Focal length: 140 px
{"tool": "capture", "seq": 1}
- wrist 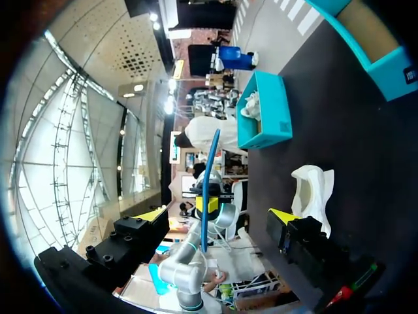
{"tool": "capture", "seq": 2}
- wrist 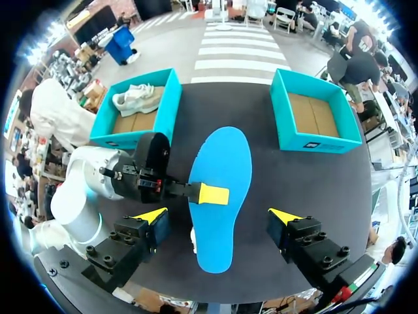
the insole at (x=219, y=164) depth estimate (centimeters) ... 20
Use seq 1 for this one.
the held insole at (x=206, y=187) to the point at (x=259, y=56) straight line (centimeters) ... 321
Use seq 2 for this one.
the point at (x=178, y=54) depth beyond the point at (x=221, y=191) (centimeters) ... 158
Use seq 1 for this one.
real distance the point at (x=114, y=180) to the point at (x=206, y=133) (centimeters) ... 536
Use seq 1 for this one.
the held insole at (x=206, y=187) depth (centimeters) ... 24
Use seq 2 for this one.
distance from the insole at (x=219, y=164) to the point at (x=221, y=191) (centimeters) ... 4
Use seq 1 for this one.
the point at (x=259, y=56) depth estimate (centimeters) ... 227
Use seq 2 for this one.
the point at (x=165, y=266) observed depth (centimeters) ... 39
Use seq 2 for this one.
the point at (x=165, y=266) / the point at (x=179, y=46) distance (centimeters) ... 298
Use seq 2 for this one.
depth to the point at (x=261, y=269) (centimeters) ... 37
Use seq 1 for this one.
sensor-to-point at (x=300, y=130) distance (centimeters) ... 43
